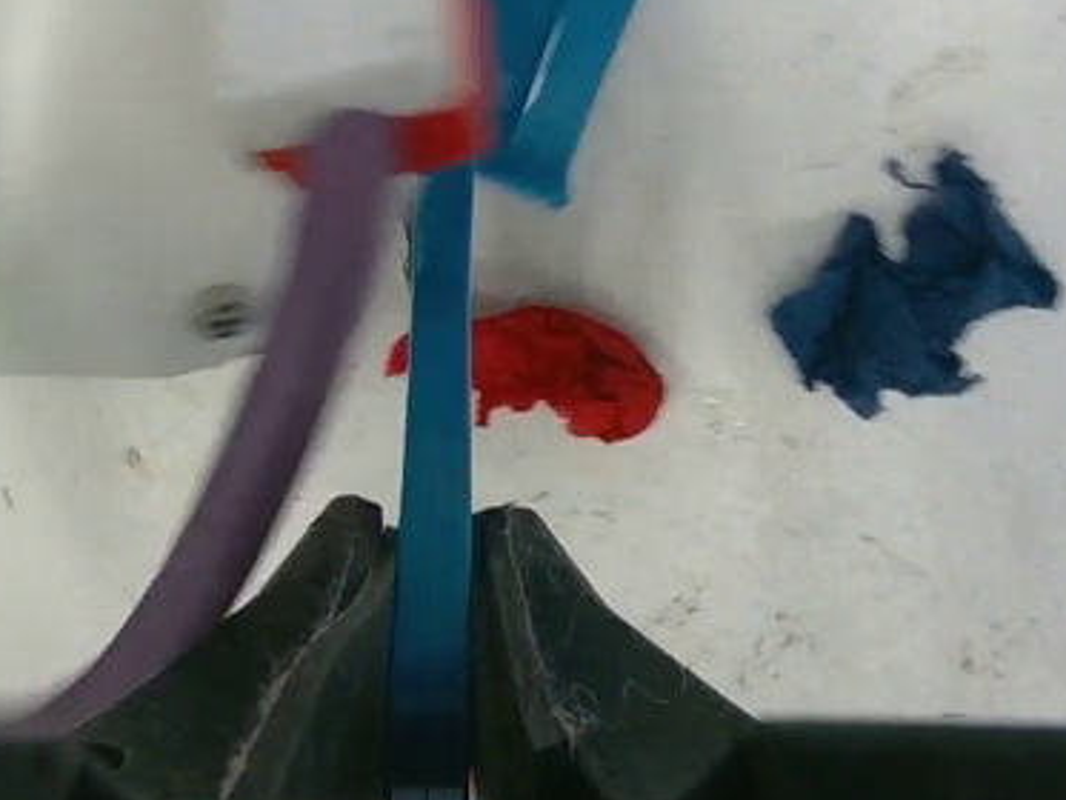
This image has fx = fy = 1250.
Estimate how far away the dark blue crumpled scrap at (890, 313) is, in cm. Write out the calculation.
Real size ≈ 5.5 cm
Opposite edges: (819, 386), (998, 206)
Size in the image = √((998 − 819)² + (386 − 206)²) = 254 px
Depth = focal length × real size ÷ size in the image = 1250 × 5.5 ÷ 254 = 27.1 cm
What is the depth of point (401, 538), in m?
0.126
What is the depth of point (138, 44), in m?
0.103
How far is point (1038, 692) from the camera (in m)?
0.338
